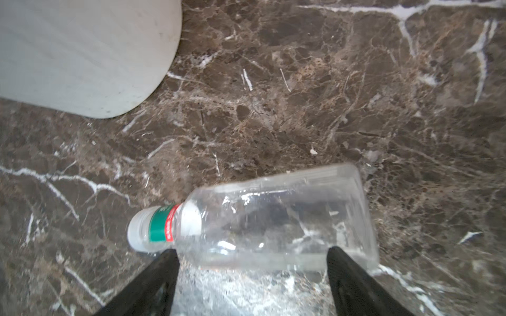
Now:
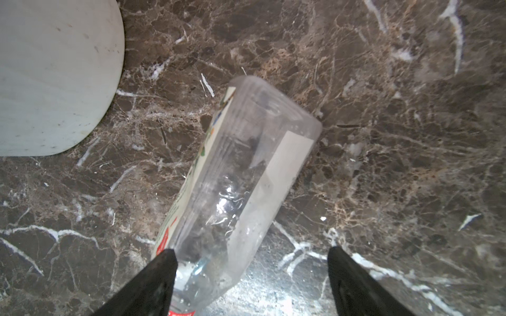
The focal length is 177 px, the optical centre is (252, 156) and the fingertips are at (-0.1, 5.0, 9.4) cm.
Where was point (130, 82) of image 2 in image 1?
[180, 67]
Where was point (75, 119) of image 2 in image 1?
[132, 90]
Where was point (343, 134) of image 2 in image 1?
[363, 141]
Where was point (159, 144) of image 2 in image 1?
[197, 124]
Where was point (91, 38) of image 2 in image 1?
[158, 26]
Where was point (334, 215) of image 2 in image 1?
[344, 211]
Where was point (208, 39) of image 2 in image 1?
[254, 40]
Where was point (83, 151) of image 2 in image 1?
[130, 119]
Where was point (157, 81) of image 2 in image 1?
[204, 70]
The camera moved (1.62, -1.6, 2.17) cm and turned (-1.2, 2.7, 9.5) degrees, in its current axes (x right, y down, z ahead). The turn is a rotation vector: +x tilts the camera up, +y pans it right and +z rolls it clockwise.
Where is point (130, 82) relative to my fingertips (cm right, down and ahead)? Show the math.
Same point in image 1: (180, 67)
Lens distortion: small
Without the rotation = (180, 67) rotated by (1.2, -2.7, -9.5) degrees = (155, 75)
Parallax in x = 155 - 130 = 25 px
Pixels from centre = 155 - 252 = -97 px
Depth = (focal length * move right - pixels from centre * move ahead) / parallax = (177 * 1.62 - (-97) * 2.17) / 25 = (286.74 - (-210.49)) / 25 = 497.23 / 25 = 19.9 cm
Right of the camera: about -13.8 cm
Down from the camera: about -7.8 cm
From the fingertips = (right, down, depth) - fingertips = (-13.8, -7.8, 19.9) - (-0.1, 5.0, 9.4) = (-13.7, -12.8, 10.5) cm
If I closed now, would that point be between the fingertips? no
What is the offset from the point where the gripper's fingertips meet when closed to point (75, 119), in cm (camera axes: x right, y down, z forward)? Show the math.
Same point in image 1: (132, 90)
Lens distortion: small
Without the rotation = (132, 90) rotated by (1.2, -2.7, -9.5) degrees = (108, 106)
Parallax in x = 108 - 75 = 33 px
Pixels from centre = 108 - 252 = -144 px
Depth = (focal length * move right - pixels from centre * move ahead) / parallax = (177 * 1.62 - (-144) * 2.17) / 33 = (286.74 - (-312.48)) / 33 = 599.22 / 33 = 18.2 cm
Right of the camera: about -18.3 cm
Down from the camera: about -3.6 cm
From the fingertips = (right, down, depth) - fingertips = (-18.3, -3.6, 18.2) - (-0.1, 5.0, 9.4) = (-18.2, -8.6, 8.8) cm
If I closed now, would that point be between the fingertips? no
